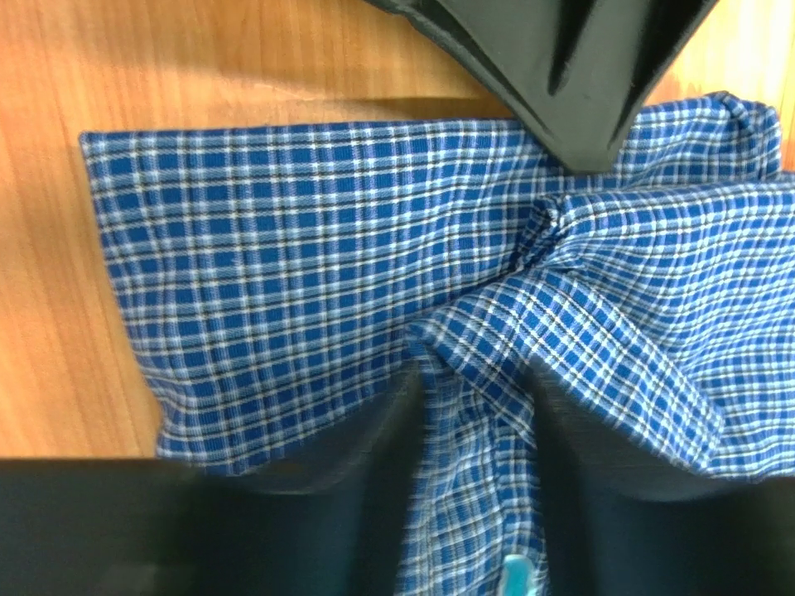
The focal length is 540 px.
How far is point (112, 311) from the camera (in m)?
0.14
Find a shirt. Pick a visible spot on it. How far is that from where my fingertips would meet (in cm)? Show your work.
Where the fingertips would meet: at (476, 371), depth: about 14.9 cm
Shirt: at (329, 251), depth: about 12.9 cm
Ahead = object depth - fingertip depth = 12.9 - 14.9 = -2.0 cm
Right of the fingertips: about -3.5 cm
Down from the fingertips: about -3.1 cm
Straight-line distance = sqrt(ahead^2 + right^2 + down^2) = sqrt((-2.0)^2 + (-3.5)^2 + (-3.1)^2) = 5.1 cm
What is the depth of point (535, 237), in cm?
14.7
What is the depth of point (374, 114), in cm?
14.7
